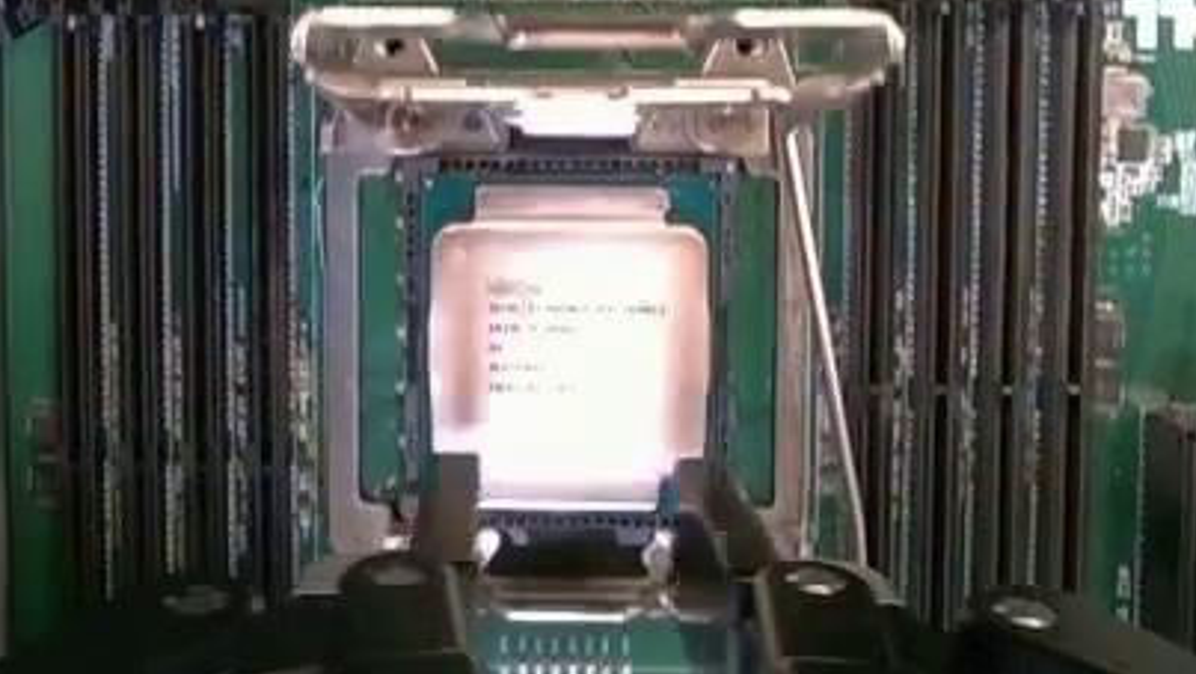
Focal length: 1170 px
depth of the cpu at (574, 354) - 17.9 cm.
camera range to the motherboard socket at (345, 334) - 18.6 cm.
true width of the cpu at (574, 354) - 4.3 cm.
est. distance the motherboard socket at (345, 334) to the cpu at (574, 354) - 3.7 cm.
